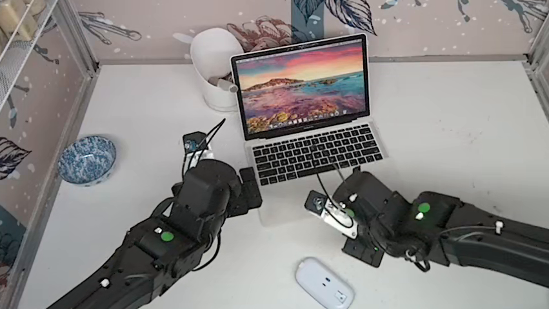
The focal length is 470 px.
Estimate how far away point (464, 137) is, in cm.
108.7
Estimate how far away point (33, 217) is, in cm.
100.6
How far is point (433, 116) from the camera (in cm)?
111.2
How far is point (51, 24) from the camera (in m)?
1.11
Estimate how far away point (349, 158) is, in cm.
103.5
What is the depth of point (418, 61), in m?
1.26
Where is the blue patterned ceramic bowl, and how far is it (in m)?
(88, 160), 1.033 m
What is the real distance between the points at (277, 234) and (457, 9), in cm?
72.5
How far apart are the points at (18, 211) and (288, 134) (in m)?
0.58
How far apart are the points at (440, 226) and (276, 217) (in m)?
0.45
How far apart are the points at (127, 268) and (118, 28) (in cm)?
80.5
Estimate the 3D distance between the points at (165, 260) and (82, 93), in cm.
81.5
